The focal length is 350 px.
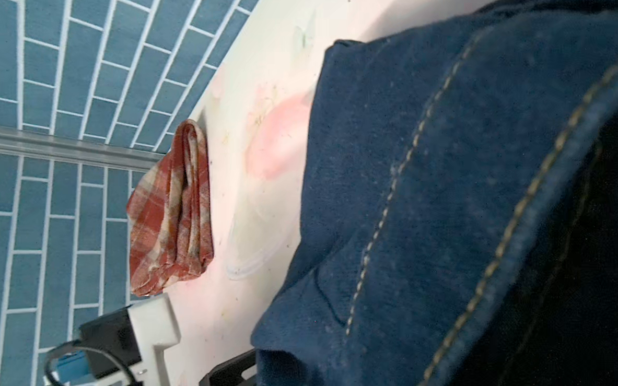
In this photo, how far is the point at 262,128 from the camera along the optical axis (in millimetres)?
428

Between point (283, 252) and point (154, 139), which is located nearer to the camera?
point (283, 252)

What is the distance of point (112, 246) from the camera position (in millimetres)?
760

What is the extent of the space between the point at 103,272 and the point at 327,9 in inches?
24.98

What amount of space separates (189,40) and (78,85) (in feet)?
0.664

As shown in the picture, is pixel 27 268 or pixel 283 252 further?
pixel 27 268

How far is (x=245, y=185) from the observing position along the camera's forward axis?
17.79 inches

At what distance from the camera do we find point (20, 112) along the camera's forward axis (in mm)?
687

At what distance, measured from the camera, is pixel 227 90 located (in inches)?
20.79

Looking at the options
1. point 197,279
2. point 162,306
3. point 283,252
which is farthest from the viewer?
point 197,279

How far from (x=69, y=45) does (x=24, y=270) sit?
36.0 centimetres

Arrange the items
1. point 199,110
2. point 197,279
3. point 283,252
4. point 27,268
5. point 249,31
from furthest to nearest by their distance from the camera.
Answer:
point 27,268
point 199,110
point 197,279
point 249,31
point 283,252

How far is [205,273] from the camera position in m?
0.539

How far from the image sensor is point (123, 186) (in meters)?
0.812

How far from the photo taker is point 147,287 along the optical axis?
0.604 metres

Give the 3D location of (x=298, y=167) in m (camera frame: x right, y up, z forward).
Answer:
(-0.006, 0.022, 0.356)

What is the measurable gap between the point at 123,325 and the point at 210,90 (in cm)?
42.6

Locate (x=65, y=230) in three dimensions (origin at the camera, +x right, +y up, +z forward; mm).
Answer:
(-431, -67, 730)

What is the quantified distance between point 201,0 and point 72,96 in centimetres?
29.9

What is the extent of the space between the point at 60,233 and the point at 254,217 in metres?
0.483

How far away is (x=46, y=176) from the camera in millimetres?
748

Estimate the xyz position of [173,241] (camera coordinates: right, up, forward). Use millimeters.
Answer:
(-180, -65, 527)
